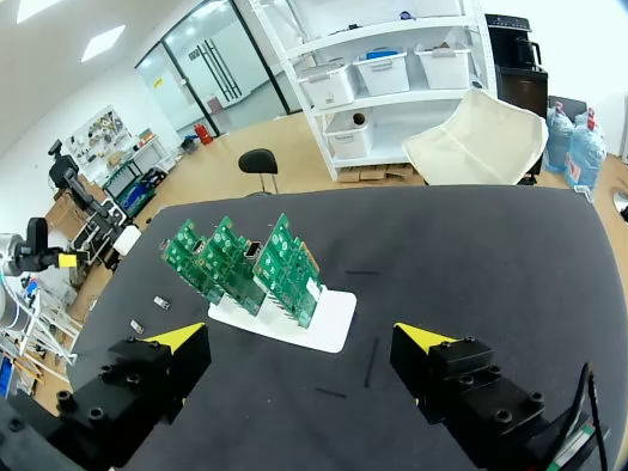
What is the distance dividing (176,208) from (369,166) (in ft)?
4.432

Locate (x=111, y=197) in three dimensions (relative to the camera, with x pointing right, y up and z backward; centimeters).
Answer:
(-281.4, 54.2, -266.7)

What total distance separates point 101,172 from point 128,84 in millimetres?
1698

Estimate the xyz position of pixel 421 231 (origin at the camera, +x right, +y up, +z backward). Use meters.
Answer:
(0.154, 0.006, -0.338)

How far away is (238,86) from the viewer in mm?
3230

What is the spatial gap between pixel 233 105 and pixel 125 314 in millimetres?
3916

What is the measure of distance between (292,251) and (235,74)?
3.886 m

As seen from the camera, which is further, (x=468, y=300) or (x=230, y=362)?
(x=230, y=362)

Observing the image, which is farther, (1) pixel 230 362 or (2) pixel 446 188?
(2) pixel 446 188

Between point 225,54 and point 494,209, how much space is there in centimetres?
391.8

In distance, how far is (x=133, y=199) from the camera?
119.01 inches

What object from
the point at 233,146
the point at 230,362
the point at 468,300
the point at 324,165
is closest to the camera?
the point at 468,300

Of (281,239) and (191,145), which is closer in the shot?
(281,239)

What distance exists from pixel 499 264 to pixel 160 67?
4.940 meters

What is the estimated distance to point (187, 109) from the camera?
146.18 inches

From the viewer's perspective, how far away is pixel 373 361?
24.2 centimetres

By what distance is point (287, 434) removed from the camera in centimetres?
21.0

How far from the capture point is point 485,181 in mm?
895

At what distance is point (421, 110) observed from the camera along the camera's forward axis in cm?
159.2

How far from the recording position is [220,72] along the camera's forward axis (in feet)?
10.042

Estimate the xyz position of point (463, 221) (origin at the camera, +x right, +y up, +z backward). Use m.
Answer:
(0.216, 0.021, -0.319)

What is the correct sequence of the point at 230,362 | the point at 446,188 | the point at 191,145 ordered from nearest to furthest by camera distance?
the point at 230,362 < the point at 446,188 < the point at 191,145

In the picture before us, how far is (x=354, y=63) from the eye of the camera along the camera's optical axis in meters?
1.109
